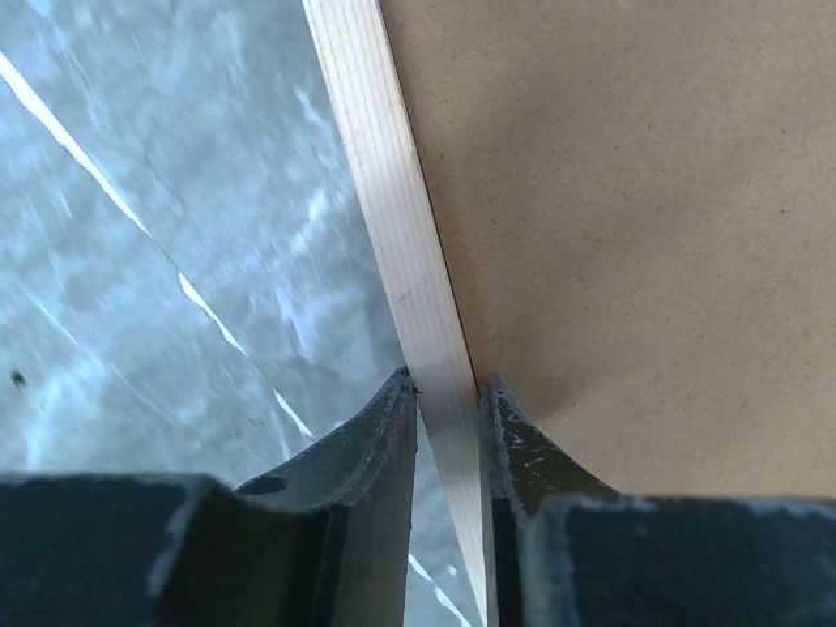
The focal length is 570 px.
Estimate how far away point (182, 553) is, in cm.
3.2
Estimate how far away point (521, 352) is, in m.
0.153
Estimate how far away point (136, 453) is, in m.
0.163
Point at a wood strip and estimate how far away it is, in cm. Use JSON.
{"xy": [336, 26], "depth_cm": 12.3}
